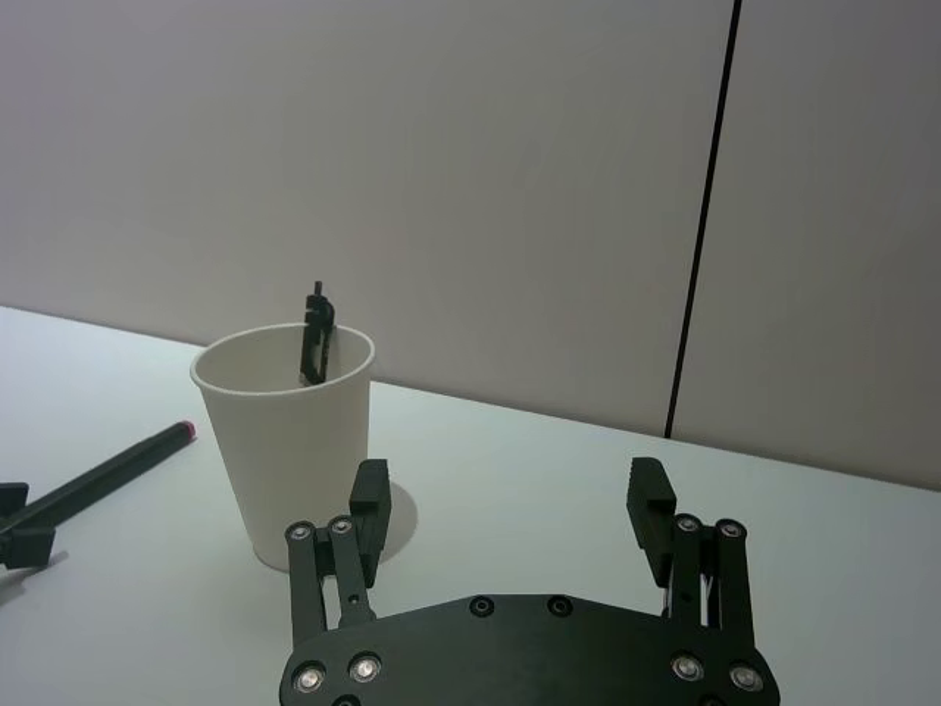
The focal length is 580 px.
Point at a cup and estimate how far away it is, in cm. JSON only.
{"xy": [291, 440], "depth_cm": 26.1}
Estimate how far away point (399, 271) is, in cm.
47.3
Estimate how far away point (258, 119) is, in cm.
46.5
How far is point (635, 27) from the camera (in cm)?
34.4
